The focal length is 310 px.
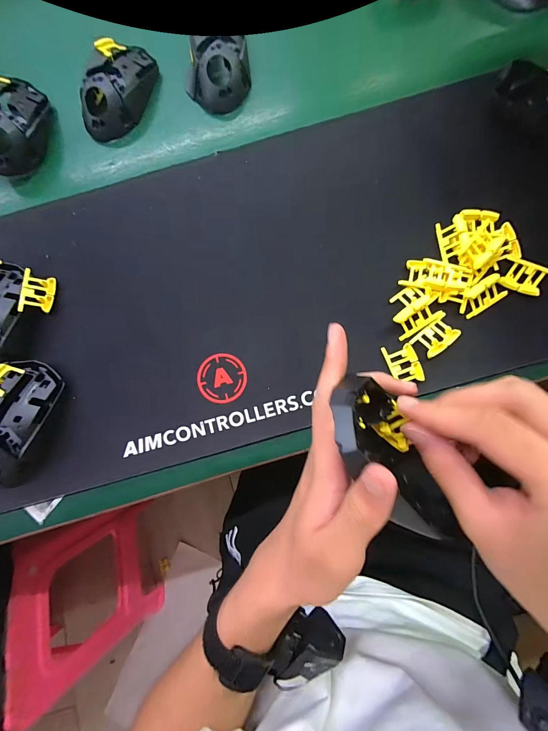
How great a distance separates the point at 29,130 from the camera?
34.4 cm

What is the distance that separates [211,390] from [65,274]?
0.655 ft

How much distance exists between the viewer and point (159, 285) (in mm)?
340

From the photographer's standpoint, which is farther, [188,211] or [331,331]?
[188,211]

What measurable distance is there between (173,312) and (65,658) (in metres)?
0.749

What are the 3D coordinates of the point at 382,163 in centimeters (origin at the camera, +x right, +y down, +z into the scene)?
(12.2, -22.7, 35.4)

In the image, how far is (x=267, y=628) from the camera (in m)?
0.211

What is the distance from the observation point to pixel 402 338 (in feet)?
0.974

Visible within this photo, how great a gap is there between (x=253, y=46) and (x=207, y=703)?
2.562 ft

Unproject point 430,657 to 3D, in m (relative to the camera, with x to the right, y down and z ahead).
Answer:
(0.140, 0.261, 0.282)

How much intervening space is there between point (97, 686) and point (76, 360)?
117.0cm

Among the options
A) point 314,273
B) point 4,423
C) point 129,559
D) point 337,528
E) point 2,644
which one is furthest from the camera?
point 129,559

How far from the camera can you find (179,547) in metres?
0.996

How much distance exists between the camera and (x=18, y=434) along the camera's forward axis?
28.2 centimetres

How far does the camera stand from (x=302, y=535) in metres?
0.181

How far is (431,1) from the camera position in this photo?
0.408 metres

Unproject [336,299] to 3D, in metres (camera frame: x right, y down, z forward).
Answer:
(0.076, -0.081, 0.384)

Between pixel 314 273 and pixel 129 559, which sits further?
pixel 129 559

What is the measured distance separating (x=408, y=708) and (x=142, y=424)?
311 mm

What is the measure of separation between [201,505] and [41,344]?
846 millimetres

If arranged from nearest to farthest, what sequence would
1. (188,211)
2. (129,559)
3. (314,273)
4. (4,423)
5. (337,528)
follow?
1. (337,528)
2. (4,423)
3. (188,211)
4. (314,273)
5. (129,559)

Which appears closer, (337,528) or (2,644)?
(337,528)

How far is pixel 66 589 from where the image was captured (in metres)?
0.966
